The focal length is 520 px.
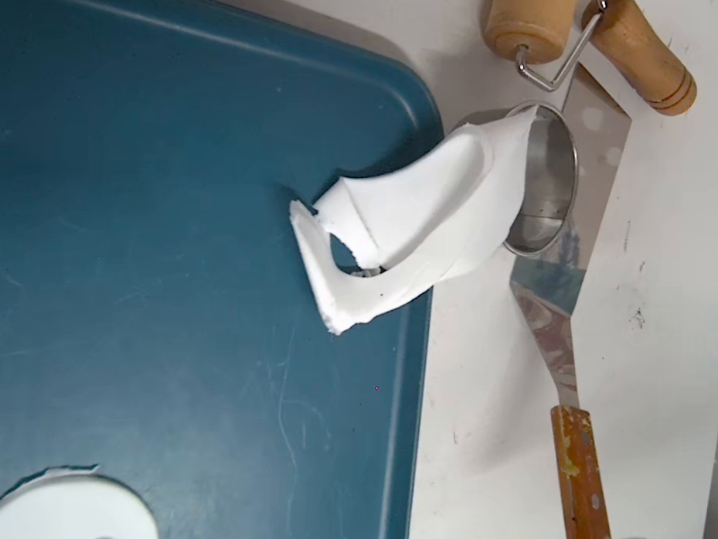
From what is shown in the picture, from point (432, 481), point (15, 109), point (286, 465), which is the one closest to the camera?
point (15, 109)

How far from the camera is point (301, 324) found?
0.222 metres

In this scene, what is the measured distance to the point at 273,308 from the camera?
213 millimetres

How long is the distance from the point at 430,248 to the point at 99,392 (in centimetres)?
14.0

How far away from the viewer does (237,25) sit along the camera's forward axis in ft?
0.615

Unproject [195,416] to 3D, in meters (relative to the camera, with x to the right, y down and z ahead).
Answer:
(-0.062, 0.052, 0.200)

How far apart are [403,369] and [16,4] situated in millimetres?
198

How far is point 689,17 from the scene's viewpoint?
1.236 ft

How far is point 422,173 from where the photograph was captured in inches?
9.09

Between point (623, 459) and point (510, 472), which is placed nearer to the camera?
point (510, 472)

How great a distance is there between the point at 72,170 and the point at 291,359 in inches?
4.10

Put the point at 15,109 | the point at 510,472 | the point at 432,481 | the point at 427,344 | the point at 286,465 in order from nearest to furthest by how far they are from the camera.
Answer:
the point at 15,109, the point at 286,465, the point at 427,344, the point at 432,481, the point at 510,472

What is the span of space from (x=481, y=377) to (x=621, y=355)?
15.4 centimetres

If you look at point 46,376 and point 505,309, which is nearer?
point 46,376

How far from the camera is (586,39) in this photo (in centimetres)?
28.4

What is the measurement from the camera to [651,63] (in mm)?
308

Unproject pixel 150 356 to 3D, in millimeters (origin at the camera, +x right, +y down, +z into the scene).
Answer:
(-74, 29, 189)

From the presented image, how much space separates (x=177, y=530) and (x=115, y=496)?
30 millimetres

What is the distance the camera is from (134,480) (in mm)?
190

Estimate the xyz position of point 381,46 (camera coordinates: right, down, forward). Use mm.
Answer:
(10, -93, 232)

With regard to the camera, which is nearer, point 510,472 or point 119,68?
point 119,68

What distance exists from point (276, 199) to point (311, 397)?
82 mm

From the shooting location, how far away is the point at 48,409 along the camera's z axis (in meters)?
0.173
